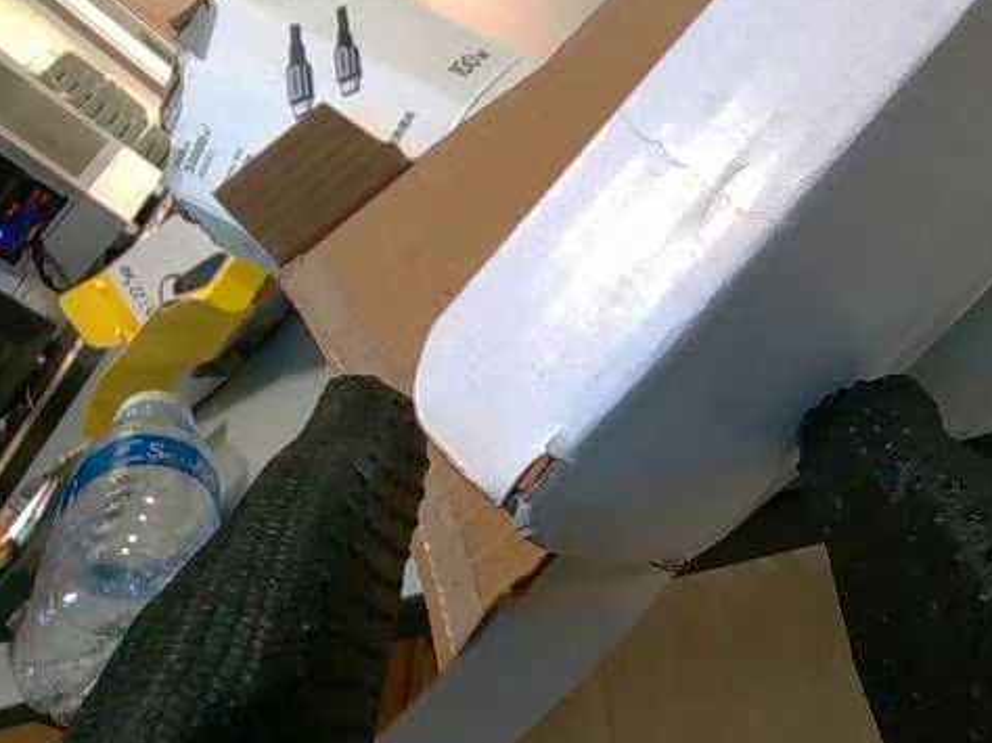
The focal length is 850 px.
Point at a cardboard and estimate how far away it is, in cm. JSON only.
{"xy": [944, 42], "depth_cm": 7.9}
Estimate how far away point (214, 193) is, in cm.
23.8
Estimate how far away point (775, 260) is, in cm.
8.3
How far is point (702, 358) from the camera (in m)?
0.084
